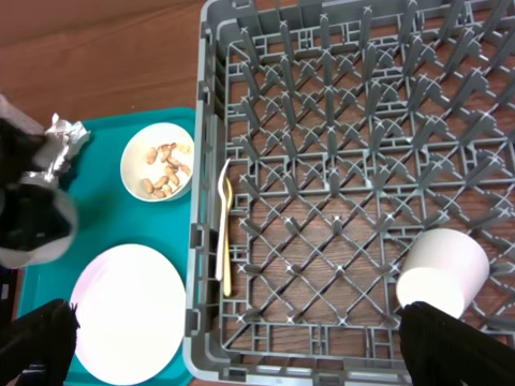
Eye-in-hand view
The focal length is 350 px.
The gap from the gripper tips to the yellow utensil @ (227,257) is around 36.4 centimeters.
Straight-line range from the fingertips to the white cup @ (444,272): 28.1 centimeters.
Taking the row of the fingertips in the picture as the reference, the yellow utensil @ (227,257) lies above it.
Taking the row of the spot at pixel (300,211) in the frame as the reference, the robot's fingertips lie below it.
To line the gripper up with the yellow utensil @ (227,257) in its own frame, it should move 1.4 centimeters to the left and 19.7 centimeters down.
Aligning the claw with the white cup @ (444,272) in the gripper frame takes 18.2 centimeters to the right and 12.1 centimeters down.
